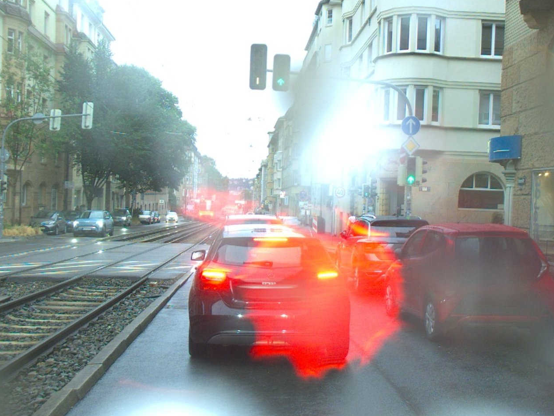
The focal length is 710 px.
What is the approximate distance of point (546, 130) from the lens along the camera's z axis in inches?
657

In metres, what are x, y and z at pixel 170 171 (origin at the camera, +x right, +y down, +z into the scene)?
(-11.60, -3.81, 77.34)

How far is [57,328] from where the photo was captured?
1026 centimetres

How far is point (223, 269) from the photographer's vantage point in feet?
24.4

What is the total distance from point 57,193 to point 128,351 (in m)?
57.3

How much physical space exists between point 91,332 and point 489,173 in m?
28.5

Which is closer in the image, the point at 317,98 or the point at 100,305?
the point at 100,305

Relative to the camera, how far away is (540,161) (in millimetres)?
16951

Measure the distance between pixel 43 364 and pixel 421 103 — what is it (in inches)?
1341

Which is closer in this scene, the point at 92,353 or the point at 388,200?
the point at 92,353

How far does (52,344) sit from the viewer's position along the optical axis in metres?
8.28

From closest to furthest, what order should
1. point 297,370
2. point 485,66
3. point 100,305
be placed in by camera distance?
point 297,370 → point 100,305 → point 485,66

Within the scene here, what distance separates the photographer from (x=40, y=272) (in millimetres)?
16625

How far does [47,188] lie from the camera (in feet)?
190

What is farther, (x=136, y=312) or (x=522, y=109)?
(x=522, y=109)

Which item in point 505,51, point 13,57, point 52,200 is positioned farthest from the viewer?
point 52,200

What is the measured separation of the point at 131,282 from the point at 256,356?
9.55 metres

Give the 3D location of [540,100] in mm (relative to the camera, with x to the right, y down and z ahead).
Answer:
(6249, -2424, 17026)

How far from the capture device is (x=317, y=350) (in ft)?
24.4

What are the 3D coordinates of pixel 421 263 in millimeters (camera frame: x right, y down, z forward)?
(2001, 729, 9920)

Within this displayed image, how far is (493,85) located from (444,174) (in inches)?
186

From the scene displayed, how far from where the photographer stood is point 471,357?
8.70 meters

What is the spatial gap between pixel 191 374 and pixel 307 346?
1216 millimetres
